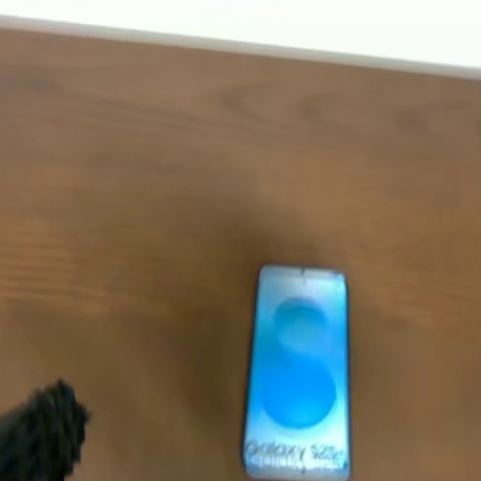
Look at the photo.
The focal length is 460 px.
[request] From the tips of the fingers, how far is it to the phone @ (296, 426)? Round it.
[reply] 10 in
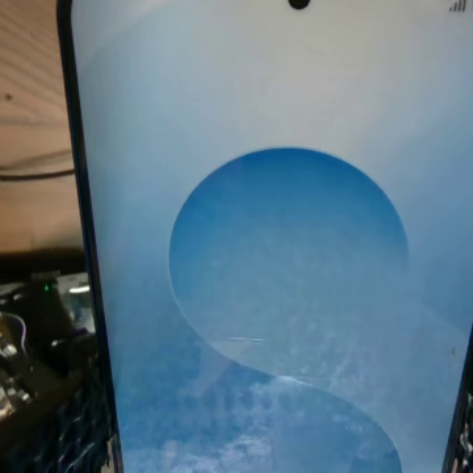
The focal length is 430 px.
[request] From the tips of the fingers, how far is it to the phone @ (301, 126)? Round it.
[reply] 2 in
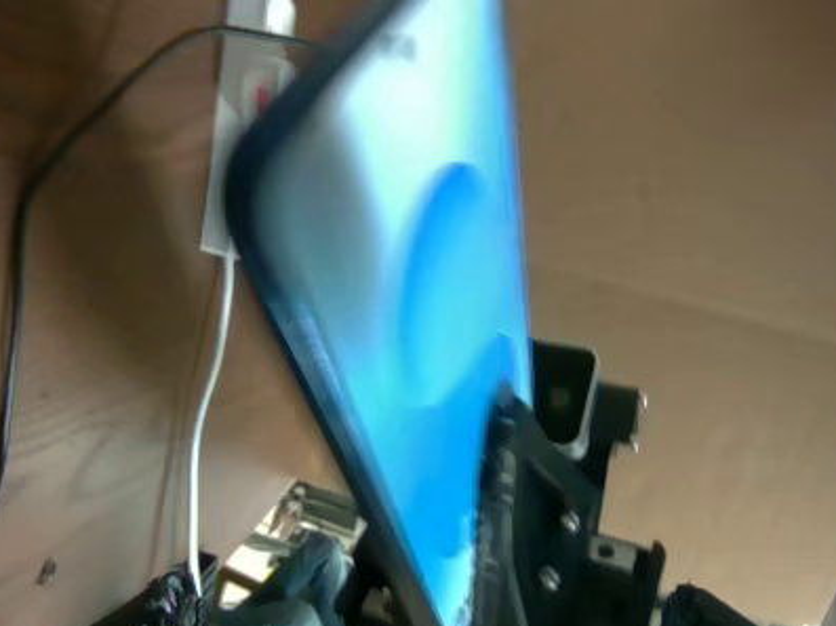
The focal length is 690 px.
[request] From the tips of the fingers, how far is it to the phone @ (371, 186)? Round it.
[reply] 2 in
